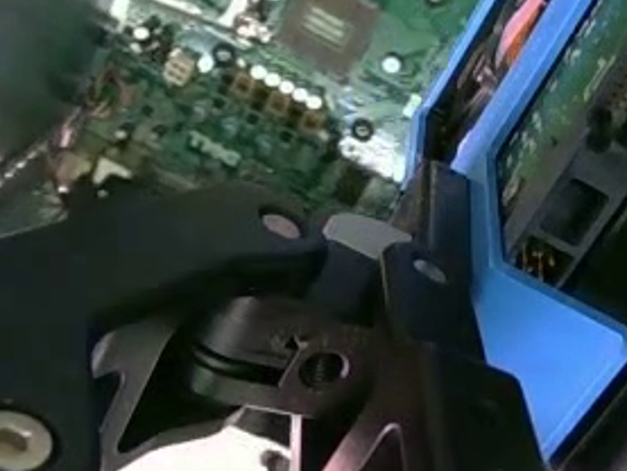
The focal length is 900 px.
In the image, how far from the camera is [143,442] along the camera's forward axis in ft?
0.325

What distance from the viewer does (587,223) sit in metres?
0.130

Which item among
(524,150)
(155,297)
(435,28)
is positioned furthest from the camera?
(435,28)

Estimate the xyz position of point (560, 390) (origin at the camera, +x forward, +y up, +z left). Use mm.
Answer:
(125, -22, -36)

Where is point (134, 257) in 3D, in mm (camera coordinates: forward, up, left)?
(95, -2, 18)

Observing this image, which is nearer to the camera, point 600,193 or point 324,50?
point 600,193

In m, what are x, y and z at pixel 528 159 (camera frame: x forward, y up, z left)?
(0.147, 0.013, -0.036)

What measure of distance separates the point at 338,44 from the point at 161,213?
34.7 centimetres

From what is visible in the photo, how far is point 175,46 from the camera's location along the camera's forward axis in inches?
17.79

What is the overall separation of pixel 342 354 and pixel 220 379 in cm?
1.5

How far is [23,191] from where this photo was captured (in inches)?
17.57

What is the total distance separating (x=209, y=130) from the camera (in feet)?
1.537

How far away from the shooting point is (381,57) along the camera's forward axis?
1.437ft

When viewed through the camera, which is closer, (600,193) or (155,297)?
(155,297)

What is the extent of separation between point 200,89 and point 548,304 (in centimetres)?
35.8

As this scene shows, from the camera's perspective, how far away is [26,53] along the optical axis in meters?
0.372

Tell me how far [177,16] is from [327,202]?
0.374 feet

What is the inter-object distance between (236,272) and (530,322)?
0.149ft

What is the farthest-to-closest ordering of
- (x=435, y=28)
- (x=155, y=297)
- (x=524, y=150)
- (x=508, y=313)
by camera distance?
(x=435, y=28) → (x=524, y=150) → (x=508, y=313) → (x=155, y=297)

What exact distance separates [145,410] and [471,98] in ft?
0.435

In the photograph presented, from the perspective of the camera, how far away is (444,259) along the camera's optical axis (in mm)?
122

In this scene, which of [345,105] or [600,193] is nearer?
[600,193]

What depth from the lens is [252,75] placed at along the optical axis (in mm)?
449
